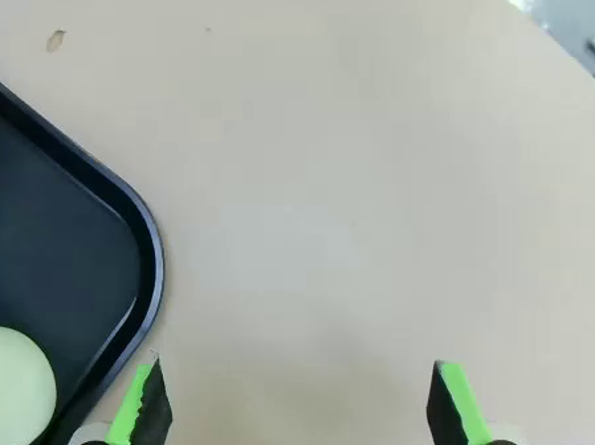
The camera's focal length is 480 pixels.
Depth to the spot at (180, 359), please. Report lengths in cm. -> Approximately 23.6cm.
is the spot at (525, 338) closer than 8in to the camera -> No
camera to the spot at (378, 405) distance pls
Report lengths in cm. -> Depth: 24.7cm.
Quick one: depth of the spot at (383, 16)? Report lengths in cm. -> 29.5cm, roughly.
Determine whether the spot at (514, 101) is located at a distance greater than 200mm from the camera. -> Yes
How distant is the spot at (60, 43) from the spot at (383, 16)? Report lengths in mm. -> Straight line: 208mm.
